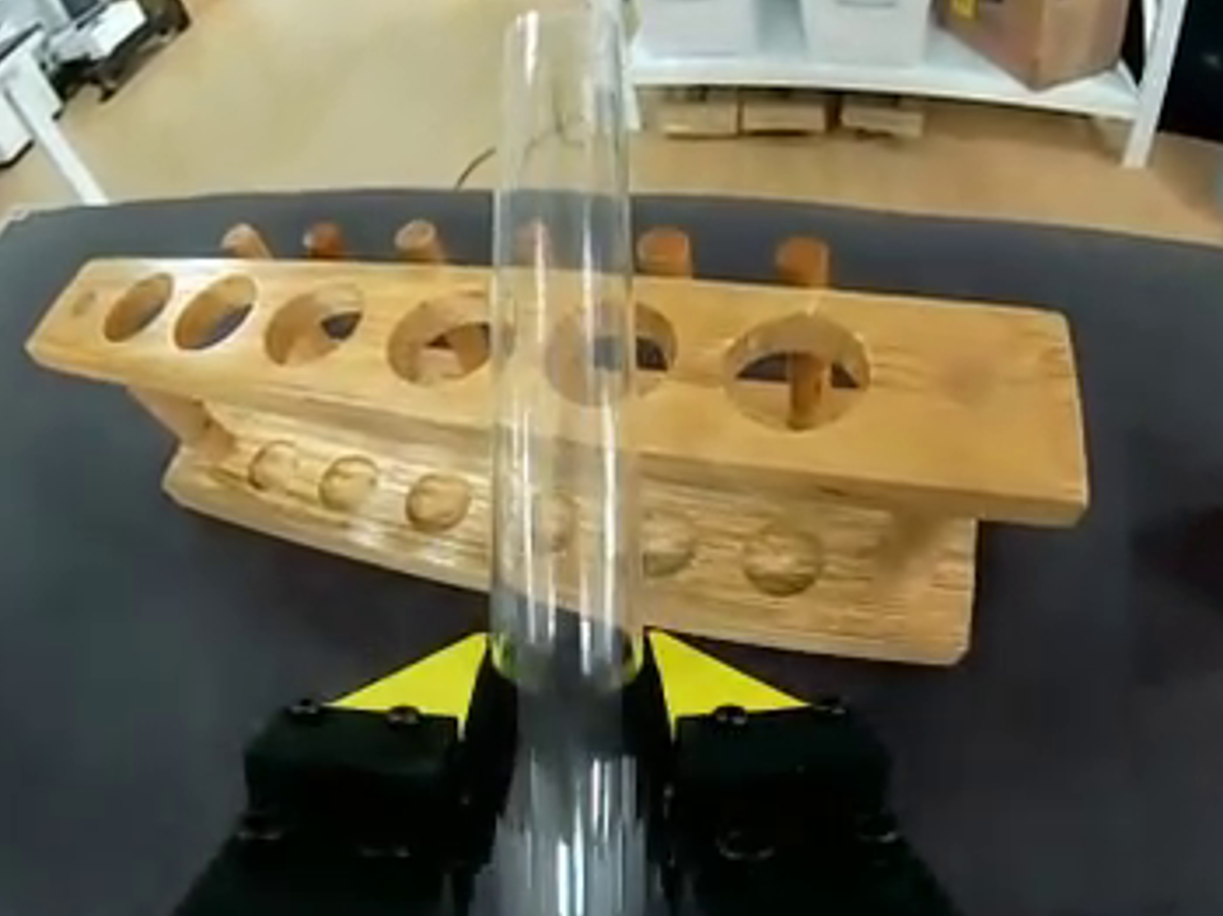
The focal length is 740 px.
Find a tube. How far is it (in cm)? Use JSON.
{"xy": [560, 330], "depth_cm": 10.2}
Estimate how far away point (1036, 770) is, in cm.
12.8
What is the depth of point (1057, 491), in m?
0.085
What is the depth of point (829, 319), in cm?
11.1
